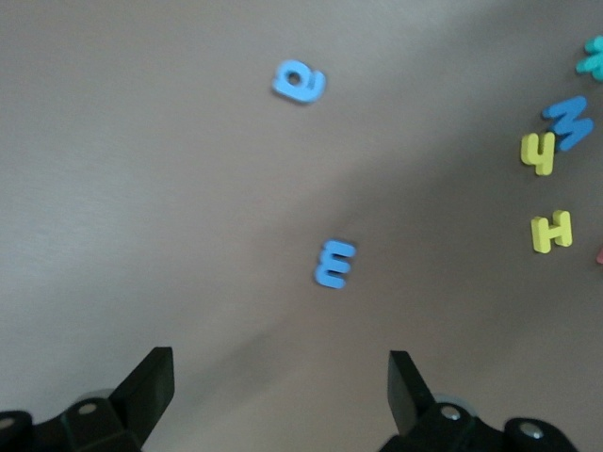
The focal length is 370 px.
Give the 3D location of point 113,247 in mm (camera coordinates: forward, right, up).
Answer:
(270, -142, -13)

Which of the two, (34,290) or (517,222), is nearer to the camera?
(34,290)

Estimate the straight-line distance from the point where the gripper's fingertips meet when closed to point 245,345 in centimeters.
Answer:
14.5

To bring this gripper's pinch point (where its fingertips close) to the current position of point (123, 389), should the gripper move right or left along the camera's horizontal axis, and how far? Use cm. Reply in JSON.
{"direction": "left", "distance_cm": 5.0}

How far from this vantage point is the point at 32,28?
0.772 feet

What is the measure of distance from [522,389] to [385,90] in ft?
0.998

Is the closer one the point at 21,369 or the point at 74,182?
the point at 74,182

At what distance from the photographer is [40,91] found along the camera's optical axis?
0.243 metres

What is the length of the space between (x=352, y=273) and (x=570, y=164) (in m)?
0.206

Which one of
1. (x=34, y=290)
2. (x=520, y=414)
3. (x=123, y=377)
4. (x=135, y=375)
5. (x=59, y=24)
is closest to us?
(x=135, y=375)

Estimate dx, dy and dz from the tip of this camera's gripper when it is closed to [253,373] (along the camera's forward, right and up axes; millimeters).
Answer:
(142, -32, -58)

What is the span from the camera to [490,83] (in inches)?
11.08

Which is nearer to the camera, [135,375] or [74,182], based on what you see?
[135,375]

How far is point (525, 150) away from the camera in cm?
29.2

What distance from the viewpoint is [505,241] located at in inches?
12.25

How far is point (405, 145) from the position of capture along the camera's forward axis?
0.928 feet

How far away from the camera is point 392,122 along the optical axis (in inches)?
10.94

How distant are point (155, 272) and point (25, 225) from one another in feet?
0.312

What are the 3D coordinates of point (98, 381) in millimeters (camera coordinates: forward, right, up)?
(290, -165, -122)

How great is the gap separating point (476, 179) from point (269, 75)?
18.2 cm

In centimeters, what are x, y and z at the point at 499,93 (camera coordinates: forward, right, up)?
(28.4, 15.3, 10.7)

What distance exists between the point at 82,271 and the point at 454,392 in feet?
1.095

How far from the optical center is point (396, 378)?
0.135 m

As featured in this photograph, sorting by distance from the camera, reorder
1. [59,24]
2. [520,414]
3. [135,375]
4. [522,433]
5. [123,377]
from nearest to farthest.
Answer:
[522,433]
[135,375]
[59,24]
[123,377]
[520,414]

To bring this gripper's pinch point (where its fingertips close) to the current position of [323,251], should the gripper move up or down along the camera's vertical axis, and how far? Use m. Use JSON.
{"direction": "up", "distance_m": 0.045}

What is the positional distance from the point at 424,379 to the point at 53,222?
32.9 cm

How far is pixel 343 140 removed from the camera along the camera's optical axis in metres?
0.276
